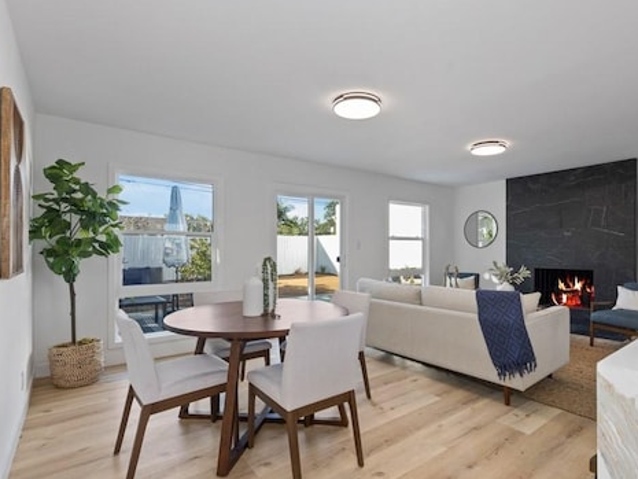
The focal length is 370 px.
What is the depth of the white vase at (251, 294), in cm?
239.6
